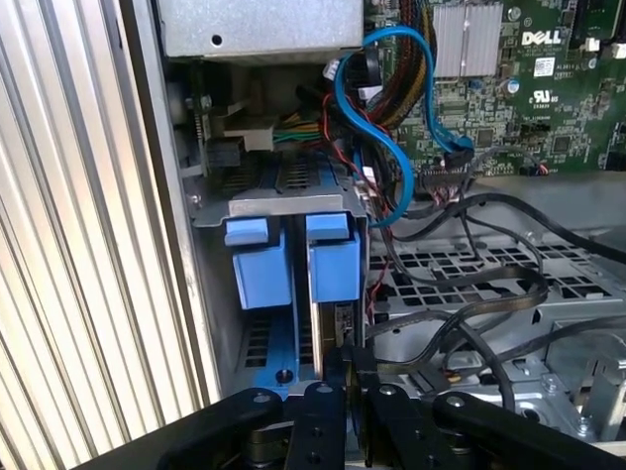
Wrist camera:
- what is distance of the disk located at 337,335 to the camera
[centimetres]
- It's roughly 18.0 centimetres from the lens.
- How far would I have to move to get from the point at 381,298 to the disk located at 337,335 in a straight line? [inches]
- Somewhere around 3.3 inches.
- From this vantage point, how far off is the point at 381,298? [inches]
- 10.1 inches, roughly.
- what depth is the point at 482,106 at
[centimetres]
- Its depth is about 27.1 centimetres.
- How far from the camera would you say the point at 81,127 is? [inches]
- Roughly 11.4 inches.
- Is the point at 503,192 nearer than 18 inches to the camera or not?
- yes
